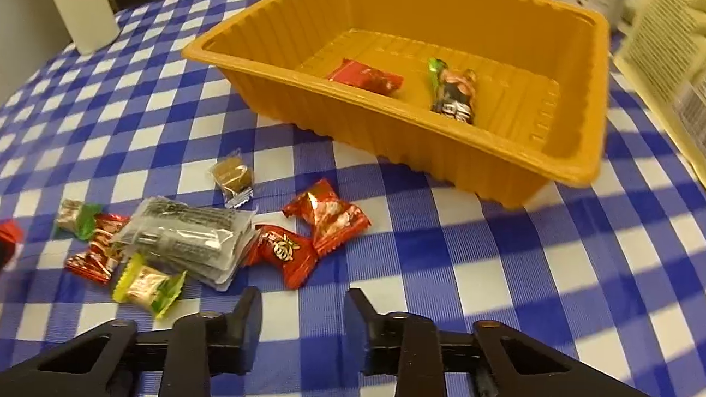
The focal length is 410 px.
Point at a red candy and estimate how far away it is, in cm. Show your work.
Pixel: (334, 219)
Endpoints: (305, 191), (346, 241)
Span in the image = √((346 − 305)² + (241 − 191)²) = 65 px
Physical span ≈ 3.7 cm
Depth = focal length × physical span ÷ span in the image = 410 × 3.7 ÷ 65 = 23.3 cm
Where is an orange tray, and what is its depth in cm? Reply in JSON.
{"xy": [537, 54], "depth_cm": 28.9}
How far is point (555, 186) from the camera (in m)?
0.222
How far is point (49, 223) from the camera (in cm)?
27.8
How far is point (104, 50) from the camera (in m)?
0.486
